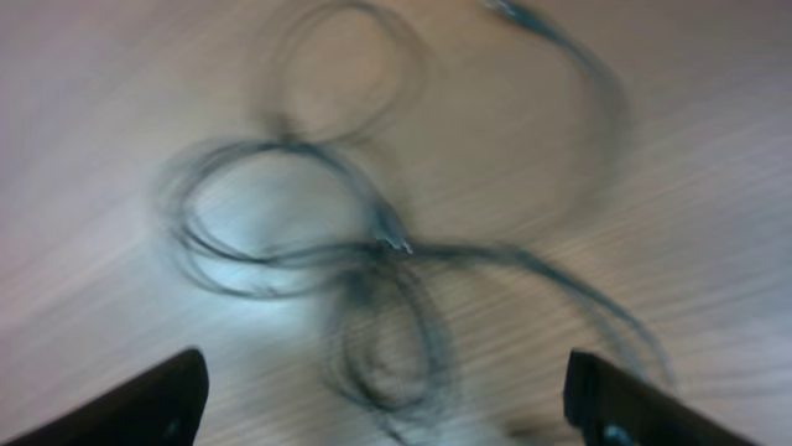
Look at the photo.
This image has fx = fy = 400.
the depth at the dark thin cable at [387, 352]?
about 27.9 centimeters
